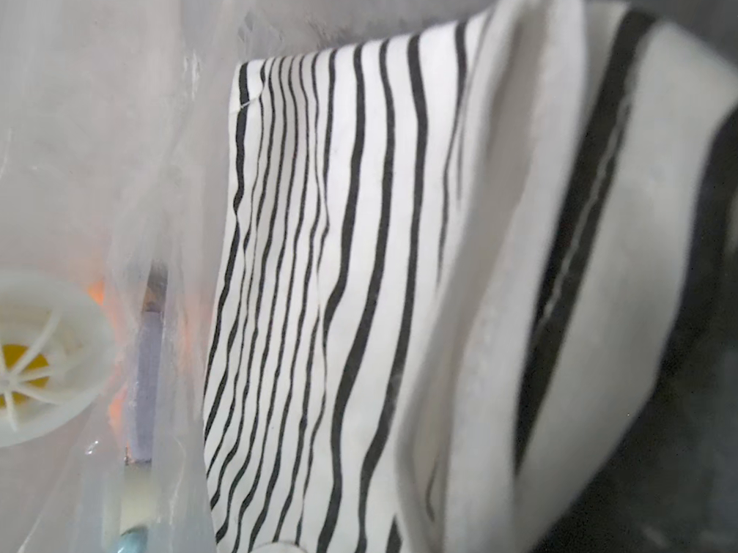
1. The surface at [693, 502] — depth?
I'd estimate 59mm.
2. Could you estimate how far the surface at [286, 163] is from the camera?
Looks like 219mm.
3. Is the surface at [449, 115] set back farther from the camera than the surface at [47, 50]? (yes/no)
no
4. Give me the range from the camera to the surface at [258, 363].
It's about 234mm away.
5. what's the real distance the surface at [449, 115] to the surface at [241, 327]
Close to 179mm.
6. the surface at [241, 327] or the surface at [7, 58] nearer to camera
the surface at [241, 327]
